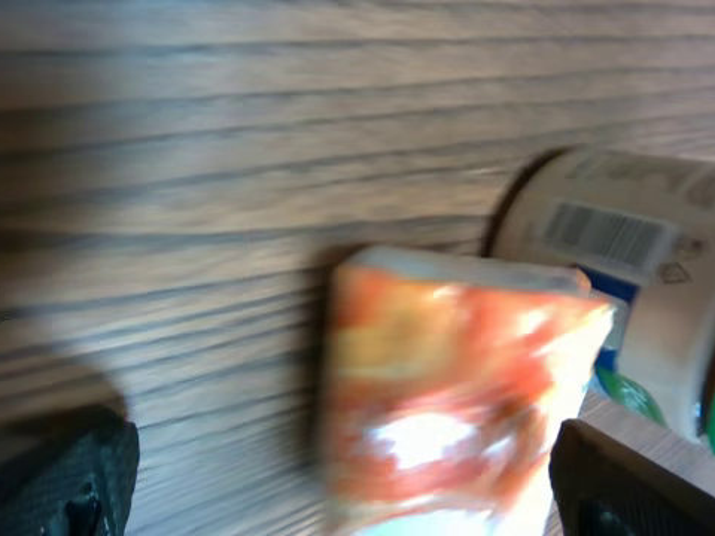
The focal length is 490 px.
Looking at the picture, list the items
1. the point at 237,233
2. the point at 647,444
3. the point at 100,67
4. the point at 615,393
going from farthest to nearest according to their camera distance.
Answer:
the point at 647,444 → the point at 615,393 → the point at 237,233 → the point at 100,67

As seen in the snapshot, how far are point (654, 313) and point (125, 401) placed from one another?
0.363 feet

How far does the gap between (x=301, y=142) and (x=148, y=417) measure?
0.214 ft

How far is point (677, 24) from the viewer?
163 millimetres

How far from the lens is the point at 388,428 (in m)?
0.10

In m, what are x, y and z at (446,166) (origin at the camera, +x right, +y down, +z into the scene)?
(0.022, -0.026, 0.124)

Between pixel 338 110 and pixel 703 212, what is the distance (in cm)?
8.1

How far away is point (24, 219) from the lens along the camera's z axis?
0.07 meters

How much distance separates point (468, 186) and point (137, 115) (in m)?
0.08

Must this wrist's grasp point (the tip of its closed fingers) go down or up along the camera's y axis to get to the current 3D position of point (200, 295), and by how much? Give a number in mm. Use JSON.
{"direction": "up", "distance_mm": 28}

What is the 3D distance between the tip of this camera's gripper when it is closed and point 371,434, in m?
0.01

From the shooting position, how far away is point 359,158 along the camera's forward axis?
10.8 centimetres

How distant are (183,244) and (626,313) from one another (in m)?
0.10

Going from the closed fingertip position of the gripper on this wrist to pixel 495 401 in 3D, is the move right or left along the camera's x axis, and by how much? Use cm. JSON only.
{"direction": "right", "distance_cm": 3.4}

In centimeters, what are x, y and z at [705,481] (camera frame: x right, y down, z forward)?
(27.0, 16.6, 38.2)

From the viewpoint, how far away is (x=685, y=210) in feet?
0.35

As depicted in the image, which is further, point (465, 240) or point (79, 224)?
point (465, 240)

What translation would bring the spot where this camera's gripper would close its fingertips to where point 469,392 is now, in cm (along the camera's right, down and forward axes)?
(2.8, -0.8, 0.7)

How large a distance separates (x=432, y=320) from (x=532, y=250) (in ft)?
0.15

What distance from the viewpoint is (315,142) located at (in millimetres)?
101

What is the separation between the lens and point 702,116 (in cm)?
19.4

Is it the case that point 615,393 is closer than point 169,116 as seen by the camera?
No

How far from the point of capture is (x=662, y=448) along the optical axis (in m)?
0.30

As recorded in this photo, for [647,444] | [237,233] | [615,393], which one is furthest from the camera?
[647,444]

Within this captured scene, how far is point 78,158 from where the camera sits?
0.253ft

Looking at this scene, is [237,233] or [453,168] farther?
[453,168]

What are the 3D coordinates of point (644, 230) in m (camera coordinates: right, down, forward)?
(0.064, -0.009, 0.110)
